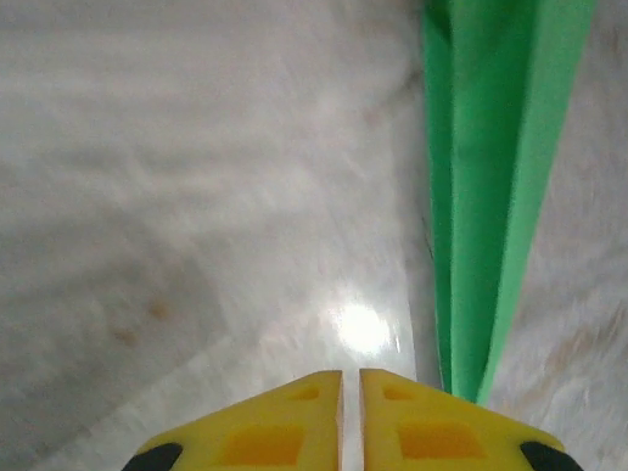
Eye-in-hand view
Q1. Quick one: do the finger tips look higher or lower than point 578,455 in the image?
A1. In the image, the finger tips appear higher than point 578,455.

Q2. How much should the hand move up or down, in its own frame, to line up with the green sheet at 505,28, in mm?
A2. You'd move 63 mm up.

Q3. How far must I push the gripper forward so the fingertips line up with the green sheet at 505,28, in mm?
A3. Still 65 mm.

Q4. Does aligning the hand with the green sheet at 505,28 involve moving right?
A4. yep

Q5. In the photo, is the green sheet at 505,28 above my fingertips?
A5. Yep.

